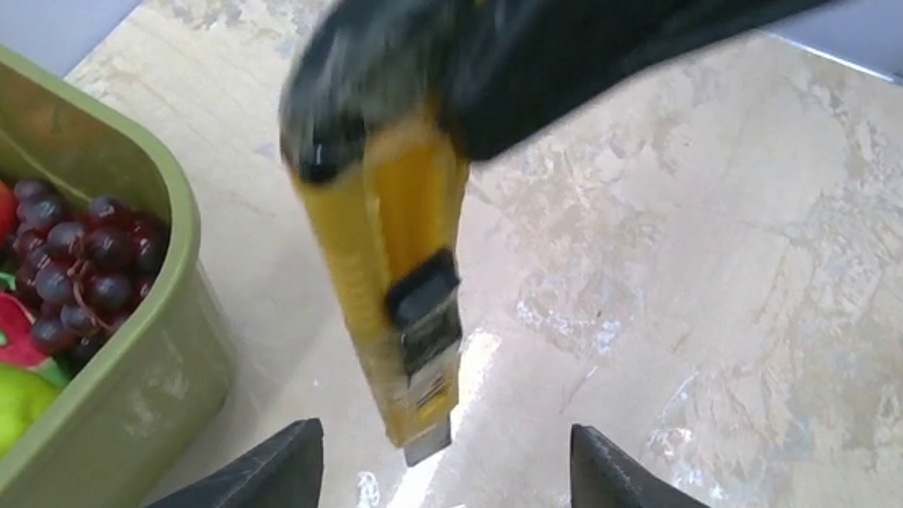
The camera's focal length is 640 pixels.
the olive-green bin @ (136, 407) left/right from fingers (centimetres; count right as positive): -14.9
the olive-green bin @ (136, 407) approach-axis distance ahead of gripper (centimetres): 8.8
